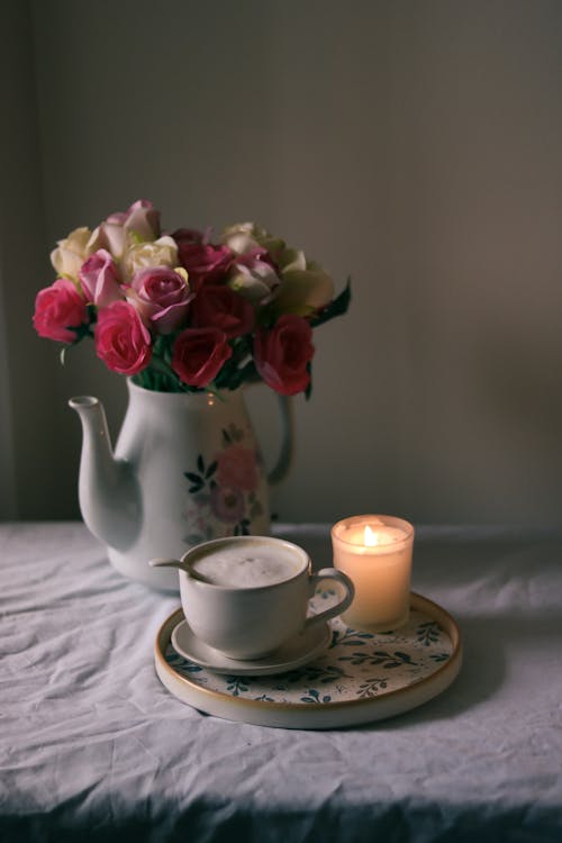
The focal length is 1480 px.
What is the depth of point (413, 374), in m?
1.629
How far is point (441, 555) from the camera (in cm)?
131.8
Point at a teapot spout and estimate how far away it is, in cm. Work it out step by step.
Pixel: (105, 480)
Edges: (84, 396), (121, 550)
Size in pixels = √((121 − 84)² + (550 − 396)²) = 158 px
True size ≈ 13.1 cm
Depth = focal length × true size / size in pixels = 1480 × 13.1 / 158 = 122.7 cm
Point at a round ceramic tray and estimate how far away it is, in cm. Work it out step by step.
Pixel: (331, 676)
Edges: (173, 694), (461, 658)
Size in pixels = √((461 − 173)² + (694 − 658)²) = 290 px
True size ≈ 21.1 cm
Depth = focal length × true size / size in pixels = 1480 × 21.1 / 290 = 107.7 cm
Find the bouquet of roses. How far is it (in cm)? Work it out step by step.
Pixel: (189, 304)
Edges: (41, 290), (342, 313)
Size in pixels = √((342 − 41)² + (313 − 290)²) = 302 px
True size ≈ 24.4 cm
Depth = focal length × true size / size in pixels = 1480 × 24.4 / 302 = 119.6 cm
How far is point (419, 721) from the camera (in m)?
1.035
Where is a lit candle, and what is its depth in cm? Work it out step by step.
Pixel: (375, 569)
Edges: (368, 515), (383, 631)
Size in pixels = √((383 − 368)² + (631 − 515)²) = 117 px
True size ≈ 9.1 cm
Depth = focal length × true size / size in pixels = 1480 × 9.1 / 117 = 115.1 cm
